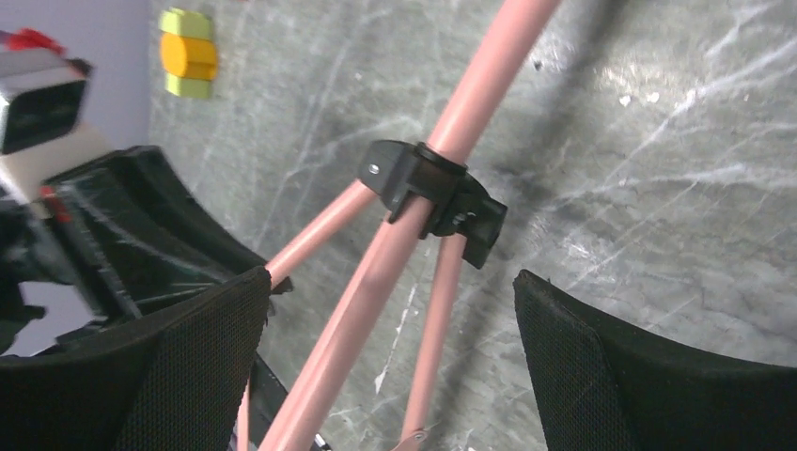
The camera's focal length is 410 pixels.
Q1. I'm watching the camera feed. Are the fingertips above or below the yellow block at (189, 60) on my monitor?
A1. In the picture, the fingertips are below the yellow block at (189, 60).

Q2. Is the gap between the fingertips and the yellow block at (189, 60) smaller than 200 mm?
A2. nope

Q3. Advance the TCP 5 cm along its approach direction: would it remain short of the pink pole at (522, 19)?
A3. yep

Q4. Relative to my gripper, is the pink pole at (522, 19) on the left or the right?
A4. Right, I think.

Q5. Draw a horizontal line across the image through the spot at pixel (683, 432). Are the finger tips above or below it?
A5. In the image, the finger tips are above the spot at pixel (683, 432).

